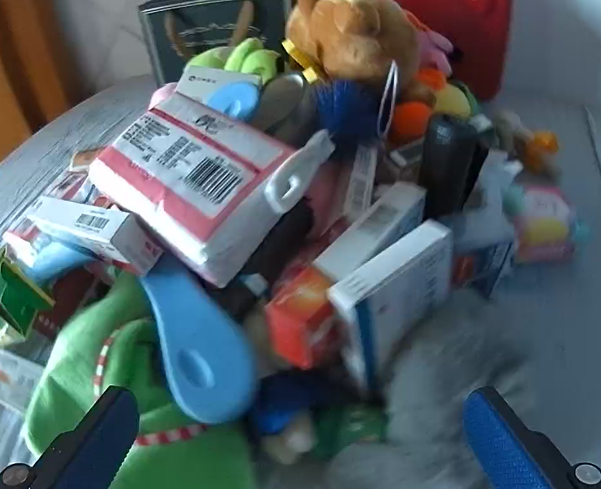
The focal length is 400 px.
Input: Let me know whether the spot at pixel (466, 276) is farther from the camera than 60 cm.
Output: No.
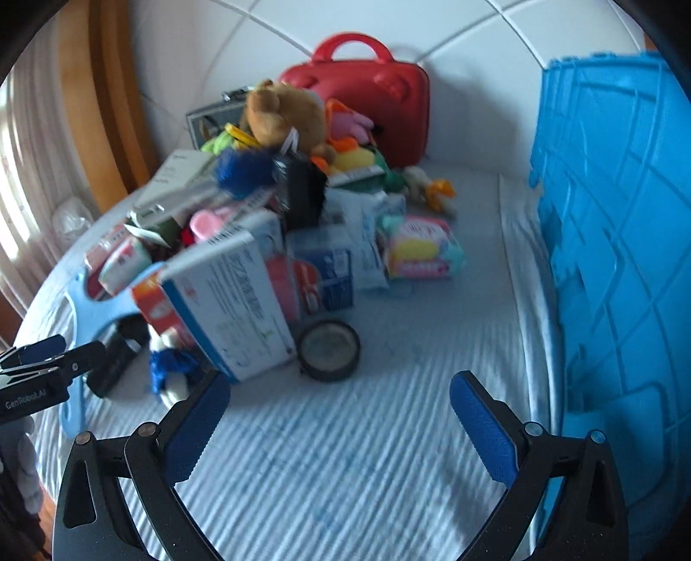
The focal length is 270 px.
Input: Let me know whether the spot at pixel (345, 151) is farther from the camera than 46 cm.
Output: No.
